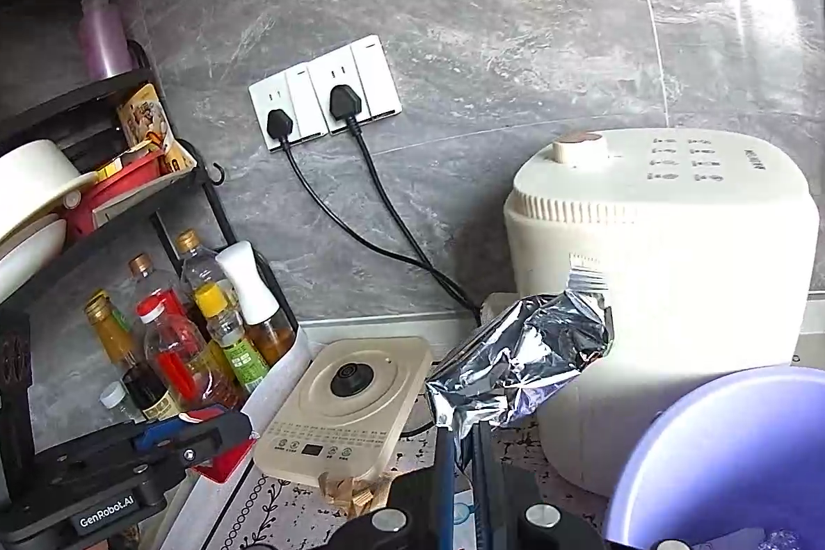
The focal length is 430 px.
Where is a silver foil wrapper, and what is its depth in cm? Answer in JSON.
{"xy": [519, 356], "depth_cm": 14.0}
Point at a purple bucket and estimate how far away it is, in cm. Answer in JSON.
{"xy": [723, 426], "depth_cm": 19.7}
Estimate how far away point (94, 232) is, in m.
0.315
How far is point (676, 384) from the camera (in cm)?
22.0
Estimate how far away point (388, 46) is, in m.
0.354
